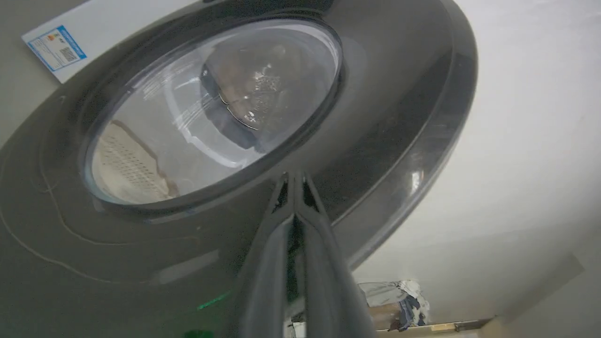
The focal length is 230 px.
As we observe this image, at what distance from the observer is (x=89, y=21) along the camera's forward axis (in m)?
0.422

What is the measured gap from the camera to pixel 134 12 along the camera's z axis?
0.410 meters

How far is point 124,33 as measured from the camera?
1.428ft

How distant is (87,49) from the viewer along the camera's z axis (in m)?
0.458

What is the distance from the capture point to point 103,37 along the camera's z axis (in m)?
0.442
